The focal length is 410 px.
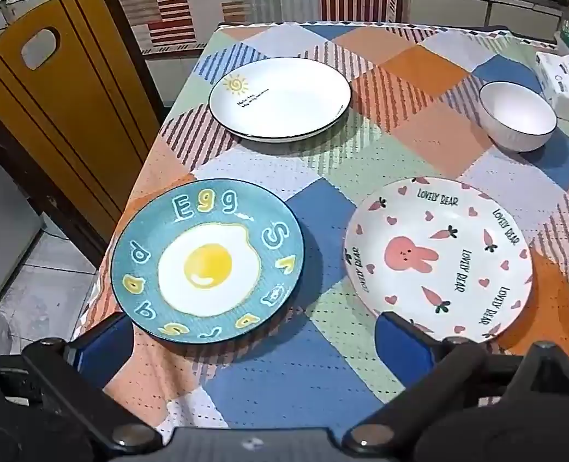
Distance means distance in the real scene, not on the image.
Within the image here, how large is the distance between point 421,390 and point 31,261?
1.669m

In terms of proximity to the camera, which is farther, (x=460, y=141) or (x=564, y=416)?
(x=460, y=141)

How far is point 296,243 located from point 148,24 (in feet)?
4.890

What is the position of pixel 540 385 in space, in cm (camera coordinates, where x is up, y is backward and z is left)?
(-3.9, -8.2, -6.5)

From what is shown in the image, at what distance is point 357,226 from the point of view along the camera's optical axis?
41.8 centimetres

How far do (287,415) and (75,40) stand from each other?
68.7 centimetres

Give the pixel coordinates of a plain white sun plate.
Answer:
(281, 99)

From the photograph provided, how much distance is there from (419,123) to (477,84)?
17.1 centimetres

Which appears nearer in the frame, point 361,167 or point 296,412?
point 296,412

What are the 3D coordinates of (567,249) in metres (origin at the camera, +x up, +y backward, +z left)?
(-0.023, -0.405, -0.343)

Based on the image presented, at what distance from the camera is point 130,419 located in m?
0.064

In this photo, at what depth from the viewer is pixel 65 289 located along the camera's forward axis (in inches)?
51.72

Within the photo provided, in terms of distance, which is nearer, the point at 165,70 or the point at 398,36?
the point at 398,36

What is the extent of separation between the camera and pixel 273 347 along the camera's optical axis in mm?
372

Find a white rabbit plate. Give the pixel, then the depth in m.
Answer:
(439,262), 0.407 m

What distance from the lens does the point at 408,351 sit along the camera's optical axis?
0.114 meters

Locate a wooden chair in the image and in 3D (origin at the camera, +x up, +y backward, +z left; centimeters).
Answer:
(49,103), at (21.2, -57.0, 38.7)

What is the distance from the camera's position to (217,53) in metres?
0.711

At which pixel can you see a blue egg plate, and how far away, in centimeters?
[207,267], 42.3 centimeters

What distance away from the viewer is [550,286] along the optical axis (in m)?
0.380

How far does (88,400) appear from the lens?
0.068 meters
